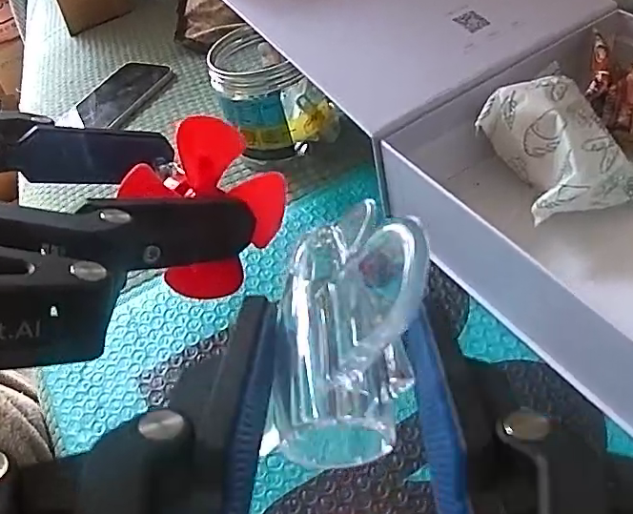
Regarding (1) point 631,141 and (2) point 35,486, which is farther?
(1) point 631,141

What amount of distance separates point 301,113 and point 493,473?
32.5cm

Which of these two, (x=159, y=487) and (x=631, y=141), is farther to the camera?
(x=631, y=141)

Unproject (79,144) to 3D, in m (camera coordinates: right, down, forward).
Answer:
(-0.078, -0.035, 0.179)

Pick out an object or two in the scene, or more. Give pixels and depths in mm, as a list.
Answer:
- red fan (203, 159): 166 mm

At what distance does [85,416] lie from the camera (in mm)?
289

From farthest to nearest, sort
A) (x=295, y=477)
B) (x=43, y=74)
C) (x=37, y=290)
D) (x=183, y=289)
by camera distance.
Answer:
1. (x=43, y=74)
2. (x=295, y=477)
3. (x=183, y=289)
4. (x=37, y=290)

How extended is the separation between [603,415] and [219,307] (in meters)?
0.207

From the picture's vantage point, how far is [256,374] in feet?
0.333

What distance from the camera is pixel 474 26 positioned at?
345 mm

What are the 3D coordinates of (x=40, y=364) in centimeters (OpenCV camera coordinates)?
(-5.2, 2.2, 10.3)

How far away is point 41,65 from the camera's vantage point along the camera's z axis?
623 mm

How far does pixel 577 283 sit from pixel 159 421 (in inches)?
10.21

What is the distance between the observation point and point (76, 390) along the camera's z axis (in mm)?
302

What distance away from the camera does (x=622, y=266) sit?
0.941 feet

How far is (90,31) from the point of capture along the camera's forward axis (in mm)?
653

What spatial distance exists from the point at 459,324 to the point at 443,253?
40mm

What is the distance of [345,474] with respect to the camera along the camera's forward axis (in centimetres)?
25.4
